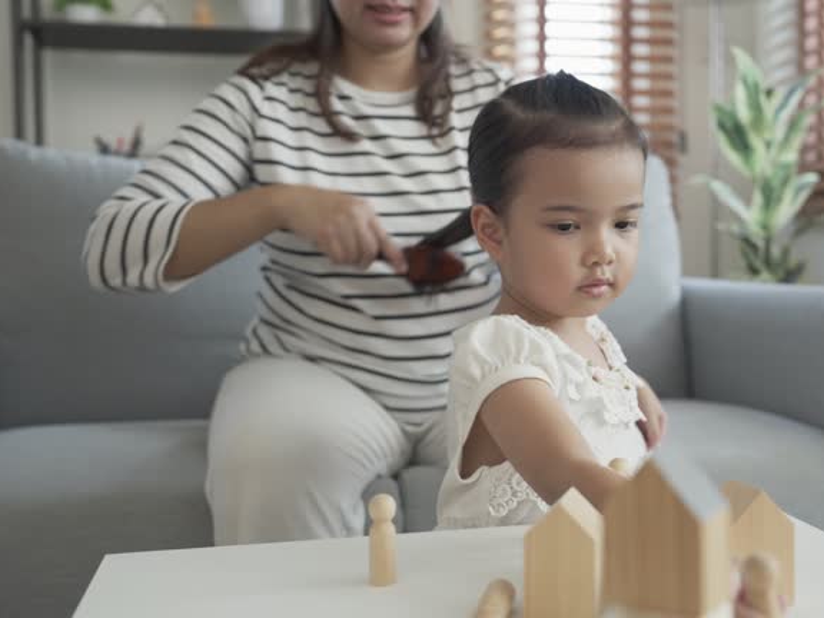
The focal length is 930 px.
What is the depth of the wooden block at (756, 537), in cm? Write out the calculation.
Edge pixels: (726, 482), (790, 606)
Real size ≈ 8.3 cm
Size in pixels = sqrt((790 - 726)^2 + (606 - 482)^2) = 140 px
Depth = focal length * real size / size in pixels = 930 * 8.3 / 140 = 55.1 cm
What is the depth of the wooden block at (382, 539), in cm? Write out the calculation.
Edge pixels: (382, 492), (382, 586)
Real size ≈ 6.1 cm
Size in pixels = 586 - 492 = 94 px
Depth = focal length * real size / size in pixels = 930 * 6.1 / 94 = 60.4 cm
